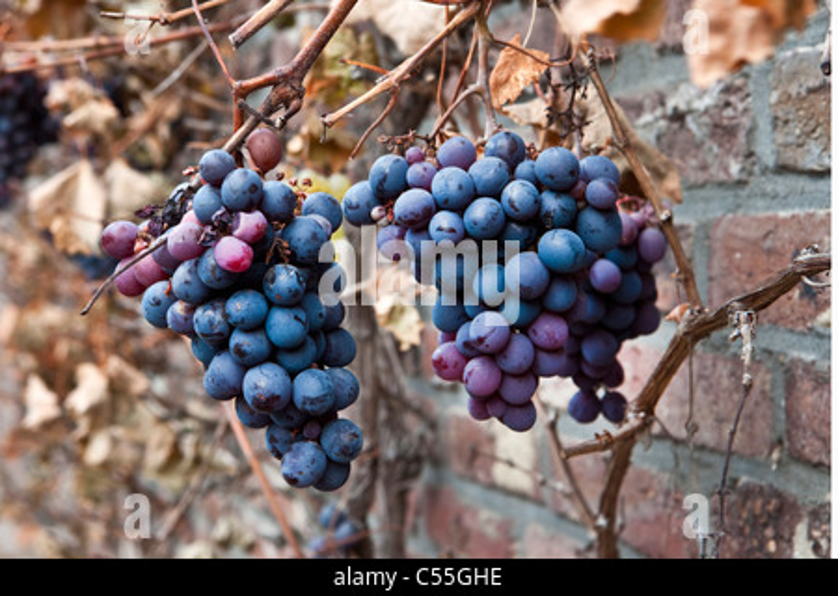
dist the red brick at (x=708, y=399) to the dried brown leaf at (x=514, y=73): 23 centimeters
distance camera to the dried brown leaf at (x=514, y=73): 63 centimeters
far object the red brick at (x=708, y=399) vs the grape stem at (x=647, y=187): The red brick
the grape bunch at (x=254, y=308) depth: 55 centimeters
